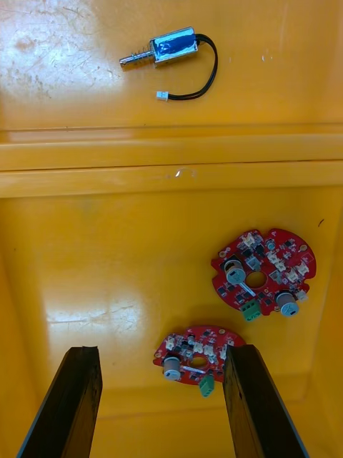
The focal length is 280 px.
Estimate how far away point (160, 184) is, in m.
0.164
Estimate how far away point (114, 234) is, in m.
0.240
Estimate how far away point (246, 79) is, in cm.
20.8
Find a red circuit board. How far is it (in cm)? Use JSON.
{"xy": [216, 342], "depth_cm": 26.8}
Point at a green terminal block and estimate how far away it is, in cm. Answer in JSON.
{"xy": [250, 310], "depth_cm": 26.3}
